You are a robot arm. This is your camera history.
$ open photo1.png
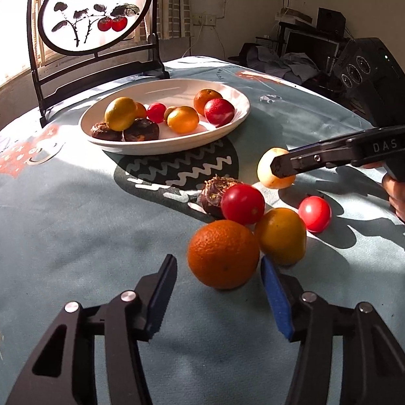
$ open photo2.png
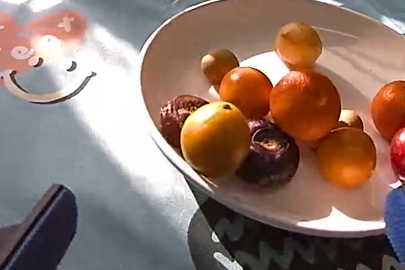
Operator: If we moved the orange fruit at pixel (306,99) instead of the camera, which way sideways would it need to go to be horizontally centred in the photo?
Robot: Left
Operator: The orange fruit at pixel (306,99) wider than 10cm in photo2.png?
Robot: No
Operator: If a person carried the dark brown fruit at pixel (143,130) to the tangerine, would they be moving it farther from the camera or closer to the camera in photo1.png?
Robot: Closer
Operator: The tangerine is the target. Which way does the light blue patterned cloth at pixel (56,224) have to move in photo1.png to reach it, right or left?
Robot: Right
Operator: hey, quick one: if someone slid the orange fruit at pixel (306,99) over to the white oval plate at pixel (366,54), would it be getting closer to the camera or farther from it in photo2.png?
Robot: Farther
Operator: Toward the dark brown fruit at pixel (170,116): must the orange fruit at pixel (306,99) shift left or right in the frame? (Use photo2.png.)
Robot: Left
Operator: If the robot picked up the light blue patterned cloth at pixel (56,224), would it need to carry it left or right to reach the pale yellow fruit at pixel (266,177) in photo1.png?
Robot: Right
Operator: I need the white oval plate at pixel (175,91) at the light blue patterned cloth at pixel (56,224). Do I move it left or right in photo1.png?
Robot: Left
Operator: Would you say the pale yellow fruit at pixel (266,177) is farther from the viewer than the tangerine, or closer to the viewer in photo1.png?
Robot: Farther
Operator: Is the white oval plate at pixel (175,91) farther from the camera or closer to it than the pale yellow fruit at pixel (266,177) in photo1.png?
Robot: Farther
